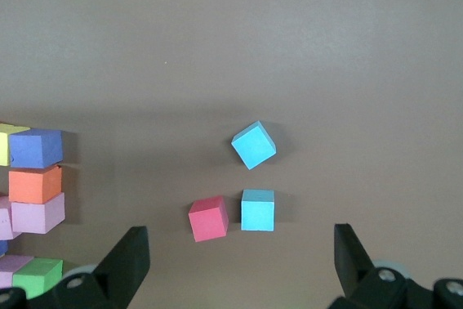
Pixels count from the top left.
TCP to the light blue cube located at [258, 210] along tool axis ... 41.1 centimetres
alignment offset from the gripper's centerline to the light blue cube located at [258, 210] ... right: 0.6 centimetres, down: 16.9 centimetres
